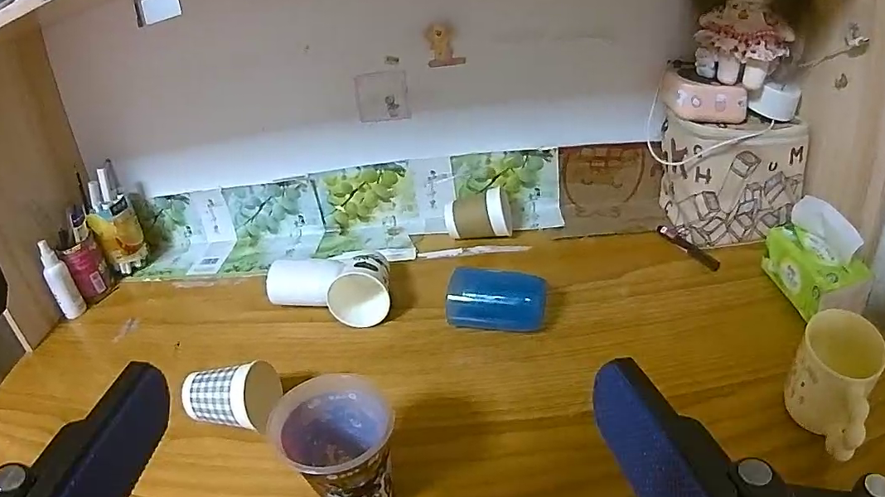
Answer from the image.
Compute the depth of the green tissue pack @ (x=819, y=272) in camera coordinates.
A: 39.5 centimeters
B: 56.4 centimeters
A
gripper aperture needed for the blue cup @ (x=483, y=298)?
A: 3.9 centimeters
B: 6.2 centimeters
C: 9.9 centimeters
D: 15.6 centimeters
B
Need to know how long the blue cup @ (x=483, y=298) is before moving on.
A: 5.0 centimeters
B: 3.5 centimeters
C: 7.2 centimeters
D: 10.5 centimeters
D
